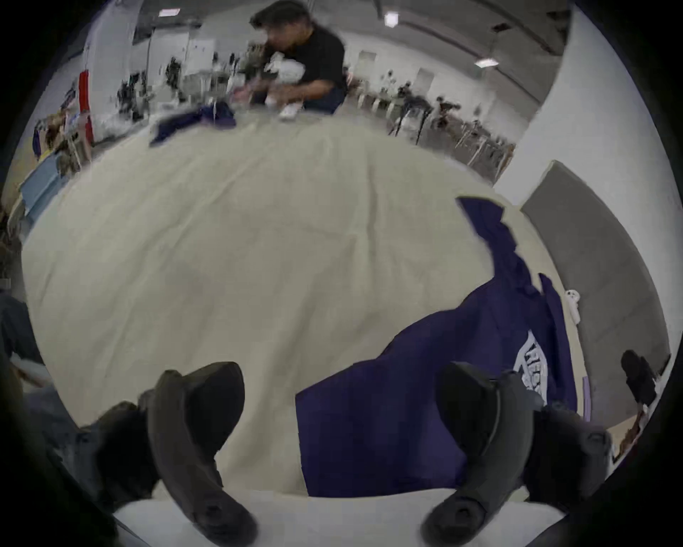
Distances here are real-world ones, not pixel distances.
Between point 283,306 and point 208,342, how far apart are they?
8.5 centimetres

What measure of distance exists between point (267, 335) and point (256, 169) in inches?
12.46

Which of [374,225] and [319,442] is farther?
[374,225]

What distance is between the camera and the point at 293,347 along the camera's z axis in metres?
0.18

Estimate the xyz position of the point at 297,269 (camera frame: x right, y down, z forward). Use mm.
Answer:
(-51, -5, 232)

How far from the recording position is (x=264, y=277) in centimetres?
21.4

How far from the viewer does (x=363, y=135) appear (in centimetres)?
60.8

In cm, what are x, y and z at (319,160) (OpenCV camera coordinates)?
(-4.9, -25.1, 40.3)

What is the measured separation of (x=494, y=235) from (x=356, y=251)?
0.38 m

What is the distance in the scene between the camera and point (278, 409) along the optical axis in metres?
0.14

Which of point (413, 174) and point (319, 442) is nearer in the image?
point (319, 442)

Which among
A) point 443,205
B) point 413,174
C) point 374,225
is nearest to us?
point 374,225

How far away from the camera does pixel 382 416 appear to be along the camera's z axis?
0.15 m

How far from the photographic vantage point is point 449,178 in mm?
579

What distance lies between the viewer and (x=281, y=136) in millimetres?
456

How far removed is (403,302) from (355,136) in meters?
0.61

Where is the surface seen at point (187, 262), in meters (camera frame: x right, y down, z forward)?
(-0.185, -0.013, 0.197)

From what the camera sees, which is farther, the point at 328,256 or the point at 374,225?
the point at 374,225

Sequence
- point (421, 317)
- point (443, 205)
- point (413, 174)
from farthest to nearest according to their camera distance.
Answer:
point (413, 174) > point (443, 205) > point (421, 317)

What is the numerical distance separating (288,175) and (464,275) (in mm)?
361

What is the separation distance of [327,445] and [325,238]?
237 mm

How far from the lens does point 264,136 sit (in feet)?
1.45

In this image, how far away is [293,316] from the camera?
0.20m
